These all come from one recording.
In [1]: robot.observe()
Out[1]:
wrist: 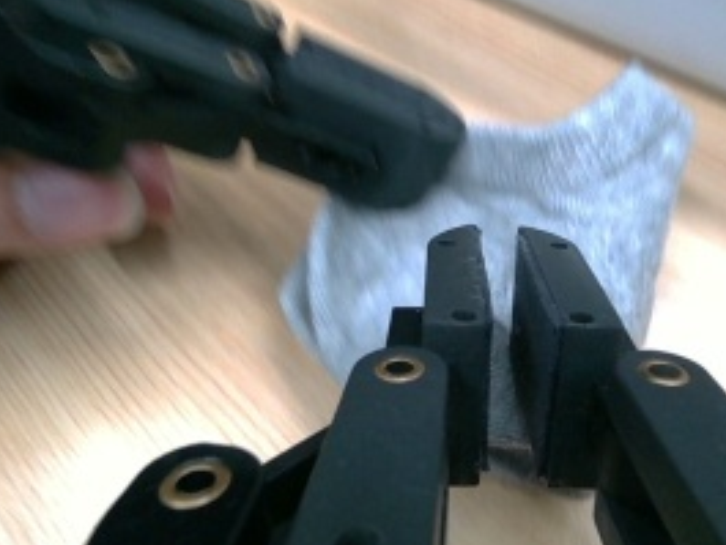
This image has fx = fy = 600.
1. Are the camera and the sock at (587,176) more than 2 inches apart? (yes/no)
Yes.
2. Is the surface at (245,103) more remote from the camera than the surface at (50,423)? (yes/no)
No.
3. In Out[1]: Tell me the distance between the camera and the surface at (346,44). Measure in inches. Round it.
I'd estimate 8 inches.
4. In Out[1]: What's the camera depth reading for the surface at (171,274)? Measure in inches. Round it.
About 6 inches from the camera.
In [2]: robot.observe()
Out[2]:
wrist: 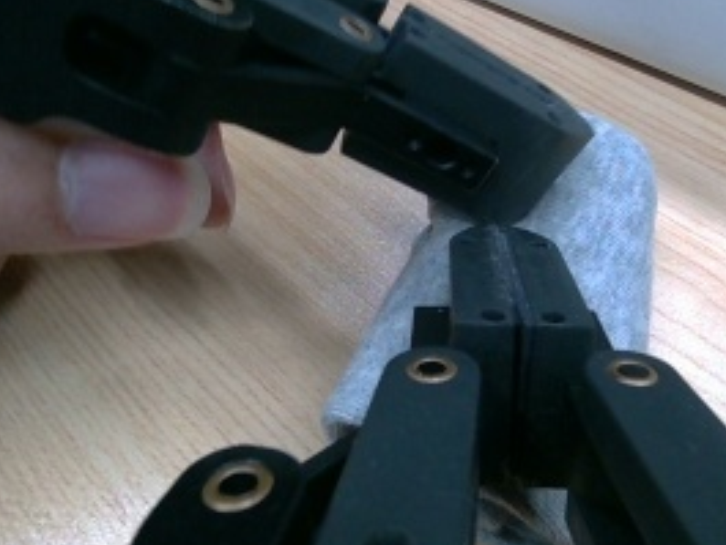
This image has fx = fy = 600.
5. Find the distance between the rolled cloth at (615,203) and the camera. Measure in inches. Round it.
Maybe 4 inches.
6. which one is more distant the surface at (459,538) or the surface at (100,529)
Probably the surface at (100,529).
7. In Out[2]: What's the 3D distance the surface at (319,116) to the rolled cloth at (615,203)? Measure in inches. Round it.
Roughly 2 inches.
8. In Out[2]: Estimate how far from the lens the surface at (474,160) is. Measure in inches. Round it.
About 4 inches.
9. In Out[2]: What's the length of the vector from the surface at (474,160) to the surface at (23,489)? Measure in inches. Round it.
roughly 4 inches
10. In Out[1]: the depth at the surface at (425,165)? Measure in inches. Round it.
Roughly 4 inches.
